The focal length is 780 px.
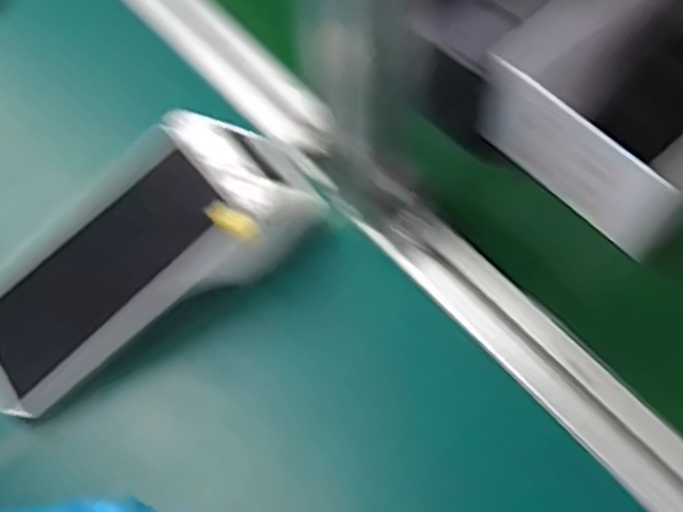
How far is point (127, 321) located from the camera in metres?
0.42

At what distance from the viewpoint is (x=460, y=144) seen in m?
0.54

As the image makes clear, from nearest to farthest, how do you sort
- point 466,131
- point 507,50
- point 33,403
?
point 33,403, point 507,50, point 466,131

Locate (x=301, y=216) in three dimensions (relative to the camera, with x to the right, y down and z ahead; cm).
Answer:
(-2.3, -2.3, 44.9)

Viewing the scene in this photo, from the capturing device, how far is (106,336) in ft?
1.39

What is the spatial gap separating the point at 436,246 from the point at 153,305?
170mm

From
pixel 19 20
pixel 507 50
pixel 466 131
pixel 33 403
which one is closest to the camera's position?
pixel 33 403

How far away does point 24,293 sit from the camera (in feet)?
1.49

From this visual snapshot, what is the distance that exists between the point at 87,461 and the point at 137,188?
15.5 centimetres

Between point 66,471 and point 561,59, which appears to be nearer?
point 66,471

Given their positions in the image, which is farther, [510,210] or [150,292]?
[510,210]

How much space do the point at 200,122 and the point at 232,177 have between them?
0.140ft

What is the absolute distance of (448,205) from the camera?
1.820 ft

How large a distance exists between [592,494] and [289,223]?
230mm

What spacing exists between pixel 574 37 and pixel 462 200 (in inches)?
5.20

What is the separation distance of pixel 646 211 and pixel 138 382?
0.31m

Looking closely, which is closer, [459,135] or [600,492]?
[600,492]

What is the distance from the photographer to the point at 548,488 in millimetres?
449

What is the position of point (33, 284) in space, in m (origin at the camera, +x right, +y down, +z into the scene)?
(-0.178, 0.017, 0.454)

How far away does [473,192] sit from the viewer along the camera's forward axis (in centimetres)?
55.0

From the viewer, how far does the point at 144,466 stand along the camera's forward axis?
42.7 cm

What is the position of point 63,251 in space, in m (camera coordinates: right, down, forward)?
(-0.162, -0.003, 0.456)

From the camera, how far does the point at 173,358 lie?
449 millimetres
